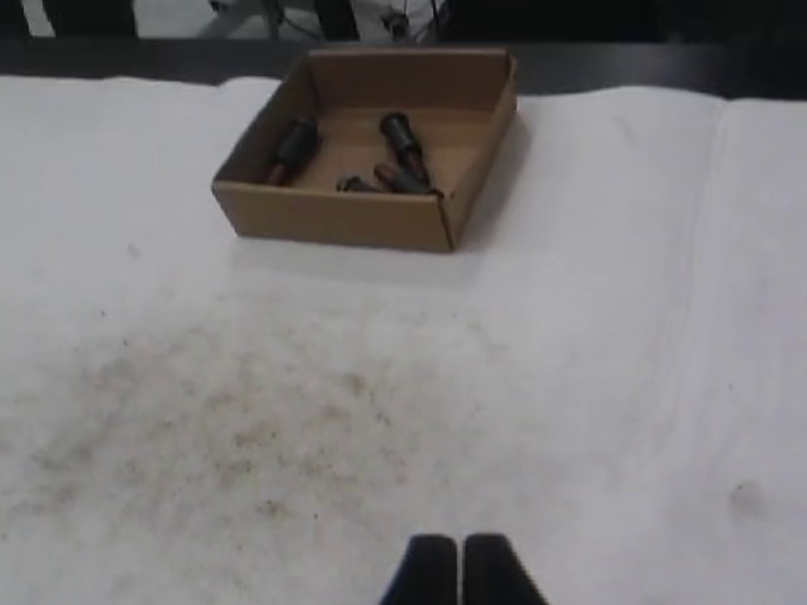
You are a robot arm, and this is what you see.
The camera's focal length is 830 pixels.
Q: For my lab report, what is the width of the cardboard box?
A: 16.7 centimetres
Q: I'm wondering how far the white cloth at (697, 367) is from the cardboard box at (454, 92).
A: 28.5 centimetres
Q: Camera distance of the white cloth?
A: 41.3 centimetres
